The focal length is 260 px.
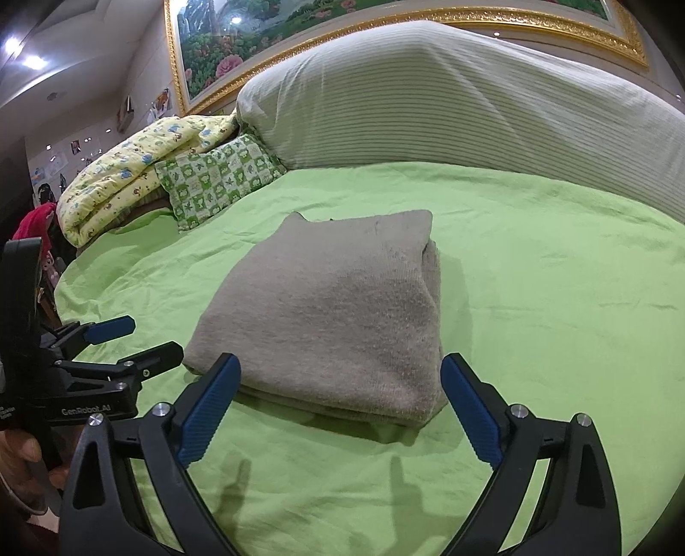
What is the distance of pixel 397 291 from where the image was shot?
0.181 m

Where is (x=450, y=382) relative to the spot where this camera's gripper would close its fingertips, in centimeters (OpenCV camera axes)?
(4.6, 0.7, -3.1)

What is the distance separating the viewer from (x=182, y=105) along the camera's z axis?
1082 millimetres

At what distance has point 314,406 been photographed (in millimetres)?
172

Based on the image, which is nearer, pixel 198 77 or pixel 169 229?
pixel 169 229

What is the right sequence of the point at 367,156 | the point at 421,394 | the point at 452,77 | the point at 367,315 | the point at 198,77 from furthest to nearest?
the point at 198,77 > the point at 367,156 > the point at 452,77 > the point at 367,315 > the point at 421,394

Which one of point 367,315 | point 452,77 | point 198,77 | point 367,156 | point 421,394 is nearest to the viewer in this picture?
point 421,394

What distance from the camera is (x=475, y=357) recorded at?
190 millimetres

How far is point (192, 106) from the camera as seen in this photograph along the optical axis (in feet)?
3.456

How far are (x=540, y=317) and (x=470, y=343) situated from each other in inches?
3.30

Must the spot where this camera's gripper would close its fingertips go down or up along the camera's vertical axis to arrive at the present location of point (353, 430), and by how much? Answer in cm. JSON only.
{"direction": "down", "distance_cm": 7.2}

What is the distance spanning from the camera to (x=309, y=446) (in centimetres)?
16.0

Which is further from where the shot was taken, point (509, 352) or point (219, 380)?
point (509, 352)

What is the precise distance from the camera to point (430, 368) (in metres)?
0.146

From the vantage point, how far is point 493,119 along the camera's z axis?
1.217 feet

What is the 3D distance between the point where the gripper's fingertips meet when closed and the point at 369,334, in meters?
0.048

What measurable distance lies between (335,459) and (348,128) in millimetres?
627

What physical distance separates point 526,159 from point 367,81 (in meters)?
0.372

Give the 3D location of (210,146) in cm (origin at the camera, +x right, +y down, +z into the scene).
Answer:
(-39.1, -41.1, 66.5)

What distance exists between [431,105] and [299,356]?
0.522m

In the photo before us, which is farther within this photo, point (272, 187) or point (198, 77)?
point (198, 77)

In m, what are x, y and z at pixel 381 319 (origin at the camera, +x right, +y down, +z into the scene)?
(0.029, 0.027, 0.175)

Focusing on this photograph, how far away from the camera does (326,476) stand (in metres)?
0.139

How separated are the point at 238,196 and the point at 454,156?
22.04 inches

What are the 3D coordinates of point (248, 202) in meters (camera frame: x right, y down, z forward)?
(-0.225, -0.194, 0.618)

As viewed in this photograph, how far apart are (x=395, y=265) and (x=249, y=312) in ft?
0.408

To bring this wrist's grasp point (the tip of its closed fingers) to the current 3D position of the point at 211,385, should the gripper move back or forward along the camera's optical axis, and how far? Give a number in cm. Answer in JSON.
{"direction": "back", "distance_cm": 4.5}
